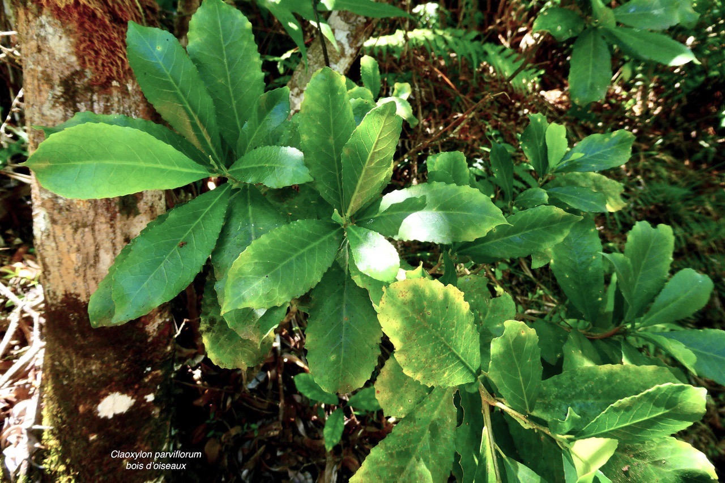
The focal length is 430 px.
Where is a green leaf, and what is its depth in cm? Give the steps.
Position in the image: (109, 163)
Edge pixels: (28, 160), (209, 172)
Size in the image = sqrt((209 - 28)^2 + (172 - 160)^2) = 181 px
Physical size: about 14.0 cm
Depth = focal length * physical size / size in the image = 430 * 14.0 / 181 = 33.3 cm
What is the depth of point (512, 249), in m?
0.436
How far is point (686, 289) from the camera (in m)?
0.493
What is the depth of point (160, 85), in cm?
38.5
